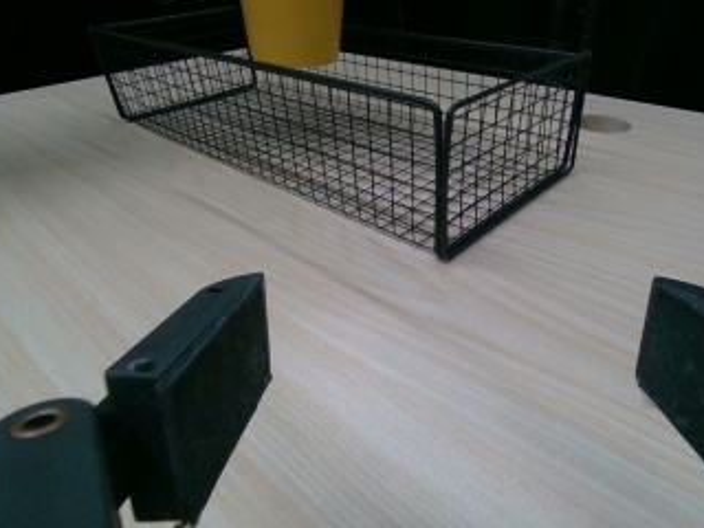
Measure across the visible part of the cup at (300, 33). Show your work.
True span ≈ 5.8 cm
Opposite edges: (247, 33), (339, 33)
Span in pixels = 339 - 247 = 92 px
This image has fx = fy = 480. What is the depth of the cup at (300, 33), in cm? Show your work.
Distance = focal length · true span / span in pixels = 480 · 5.8 / 92 = 30.3 cm
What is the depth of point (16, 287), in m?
0.229
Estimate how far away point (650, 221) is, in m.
0.270
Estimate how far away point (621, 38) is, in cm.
116.6
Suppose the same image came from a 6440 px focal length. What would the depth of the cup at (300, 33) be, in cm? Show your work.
Distance = focal length · true span / span in pixels = 6440 · 5.8 / 92 = 406.0 cm
